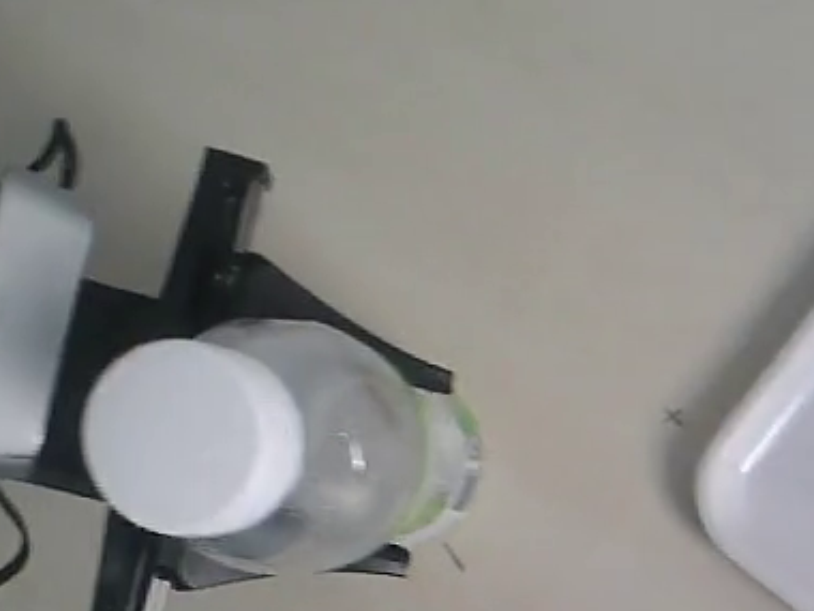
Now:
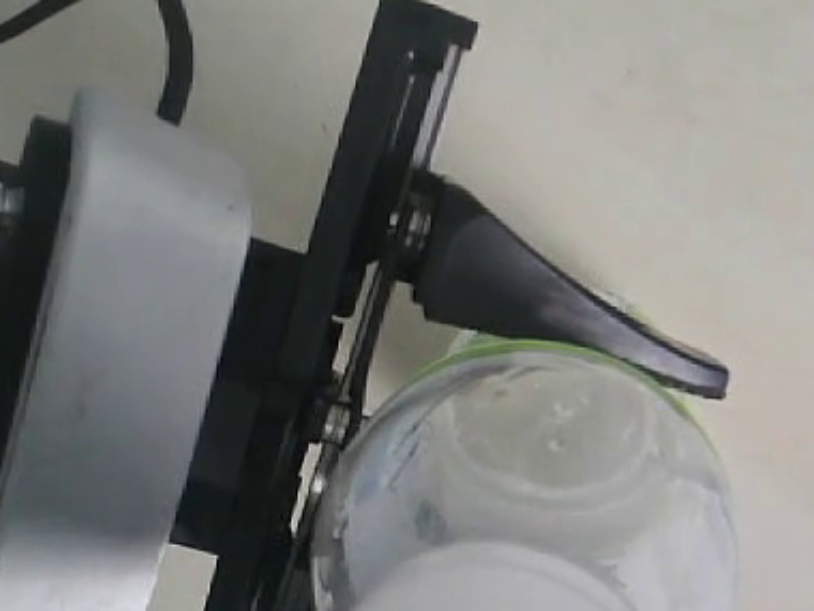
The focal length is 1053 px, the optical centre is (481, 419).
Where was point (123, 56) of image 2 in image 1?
hidden
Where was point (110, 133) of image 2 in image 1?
[19, 184]
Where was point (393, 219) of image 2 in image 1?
[216, 277]
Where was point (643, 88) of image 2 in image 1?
[446, 238]
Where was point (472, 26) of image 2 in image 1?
[264, 167]
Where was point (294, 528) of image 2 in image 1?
hidden
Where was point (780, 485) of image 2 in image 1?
[557, 508]
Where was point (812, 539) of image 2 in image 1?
[583, 546]
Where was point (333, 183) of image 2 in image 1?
[179, 259]
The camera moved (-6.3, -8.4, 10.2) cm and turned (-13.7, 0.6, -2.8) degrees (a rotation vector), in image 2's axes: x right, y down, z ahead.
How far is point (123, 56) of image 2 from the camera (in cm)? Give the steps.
In image 1: hidden, so can't triangulate
Depth ≈ 36.6 cm
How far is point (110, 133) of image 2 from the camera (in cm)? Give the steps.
In image 1: (19, 184)
Lens distortion: small
With the camera's turn undone = (19, 184) rotated by (13.7, -0.6, 2.8) degrees = (-18, -129)
Disparity in y = -129 - 133 = -262 px
Pixels from centre = -129 - 419 = -548 px
Depth = (focal length × move down - pixels from centre × move ahead) / disparity = (1053 × (-8.4) - (-548) × 10.2) / (-262) = (-8845.2 - (-5589.6)) / (-262) = -3255.6 / (-262) = 12.4 cm
